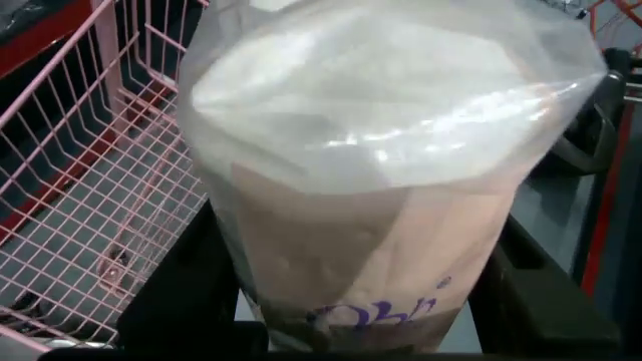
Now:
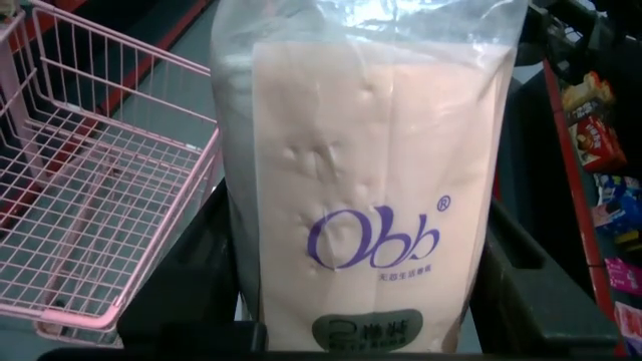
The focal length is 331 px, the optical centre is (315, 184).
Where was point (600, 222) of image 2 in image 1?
out of view
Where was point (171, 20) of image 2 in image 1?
out of view
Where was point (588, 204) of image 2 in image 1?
out of view
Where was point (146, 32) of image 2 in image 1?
out of view
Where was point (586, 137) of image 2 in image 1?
out of view
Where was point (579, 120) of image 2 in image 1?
out of view
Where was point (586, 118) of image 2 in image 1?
out of view
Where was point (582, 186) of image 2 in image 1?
out of view
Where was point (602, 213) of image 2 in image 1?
out of view
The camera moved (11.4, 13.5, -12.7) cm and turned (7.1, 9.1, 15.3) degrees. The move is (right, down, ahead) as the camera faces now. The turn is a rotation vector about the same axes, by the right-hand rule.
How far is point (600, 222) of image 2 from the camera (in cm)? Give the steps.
Same point in image 1: out of view, so can't triangulate
Depth by eye ≈ 97.7 cm
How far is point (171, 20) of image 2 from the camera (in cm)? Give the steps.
Same point in image 1: out of view, so can't triangulate
Depth by eye ≈ 142.3 cm
